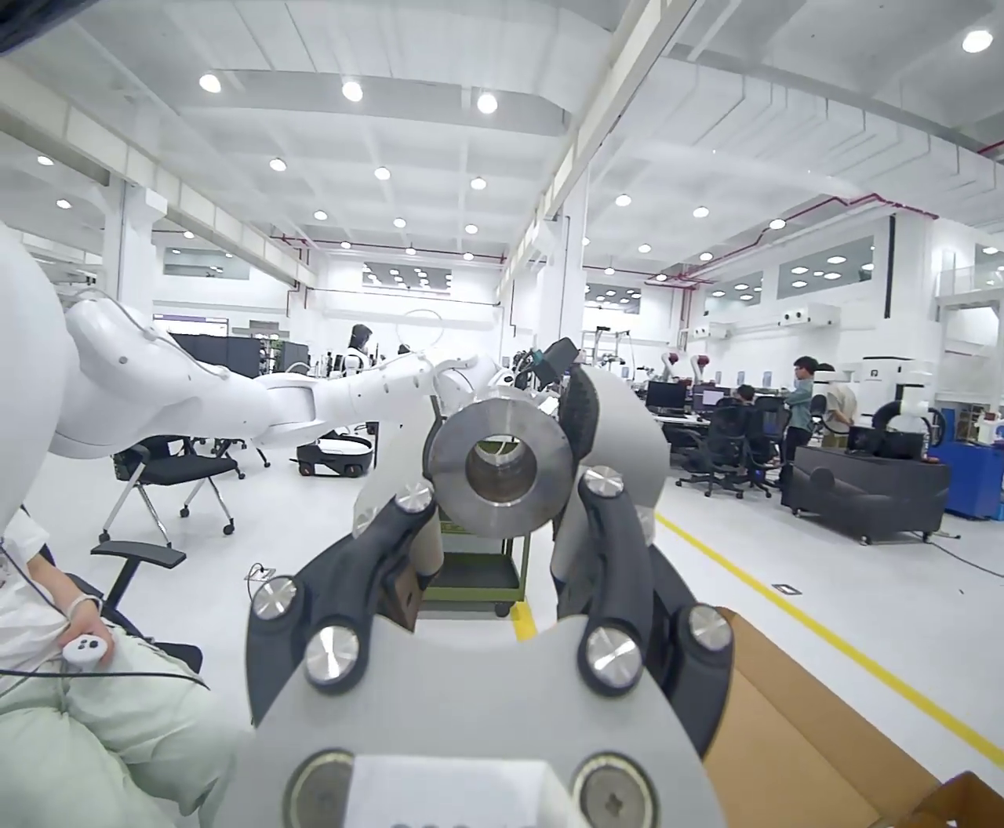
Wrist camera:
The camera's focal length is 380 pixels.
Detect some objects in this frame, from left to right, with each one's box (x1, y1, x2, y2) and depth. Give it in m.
black office chair: [39, 541, 203, 674], 0.878 m
black office chair: [99, 435, 237, 548], 2.053 m
green utility cart: [424, 515, 530, 618], 1.789 m
computer monitor: [646, 381, 687, 411], 4.269 m
black office chair: [676, 405, 751, 499], 3.531 m
computer monitor: [693, 386, 731, 412], 4.079 m
black office chair: [746, 396, 790, 498], 3.566 m

